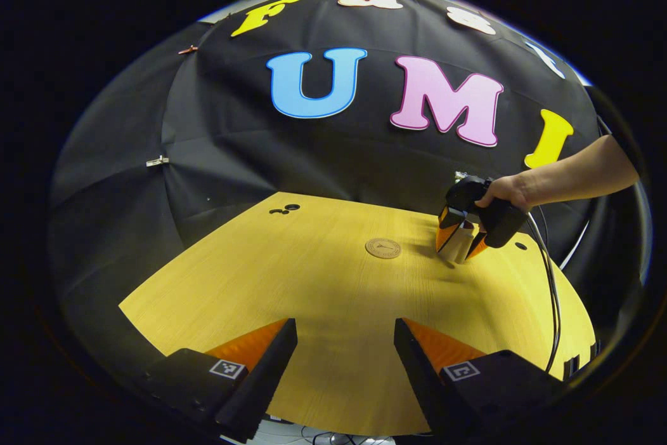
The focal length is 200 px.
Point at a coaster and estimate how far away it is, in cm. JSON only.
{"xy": [383, 247], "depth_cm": 48.9}
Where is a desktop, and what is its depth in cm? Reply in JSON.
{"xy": [298, 273], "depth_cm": 38.1}
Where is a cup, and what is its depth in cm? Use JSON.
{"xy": [456, 244], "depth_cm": 40.0}
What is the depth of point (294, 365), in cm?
20.6
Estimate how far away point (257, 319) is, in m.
0.267
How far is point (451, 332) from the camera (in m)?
0.262
